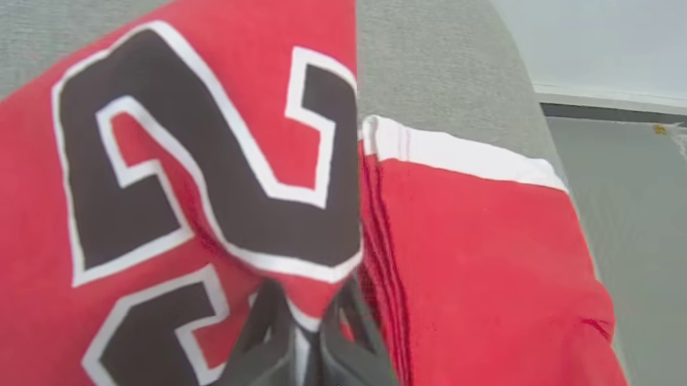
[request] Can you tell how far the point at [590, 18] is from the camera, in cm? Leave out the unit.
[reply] 60.9
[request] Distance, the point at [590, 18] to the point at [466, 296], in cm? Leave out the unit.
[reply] 53.8
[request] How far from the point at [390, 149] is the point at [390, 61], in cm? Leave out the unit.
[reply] 11.4
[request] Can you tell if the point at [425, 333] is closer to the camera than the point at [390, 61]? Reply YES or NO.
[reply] YES
